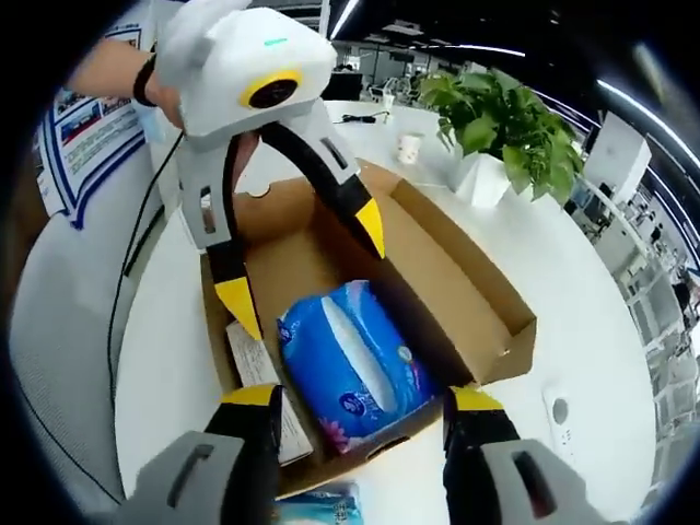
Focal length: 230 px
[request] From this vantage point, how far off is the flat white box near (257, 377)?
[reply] 143 mm
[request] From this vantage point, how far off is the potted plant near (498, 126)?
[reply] 281 mm
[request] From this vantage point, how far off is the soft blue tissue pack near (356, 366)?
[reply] 162 mm
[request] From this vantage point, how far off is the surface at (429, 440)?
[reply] 180 mm
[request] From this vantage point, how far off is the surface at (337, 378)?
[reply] 158 mm
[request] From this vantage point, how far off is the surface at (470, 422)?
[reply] 67 mm
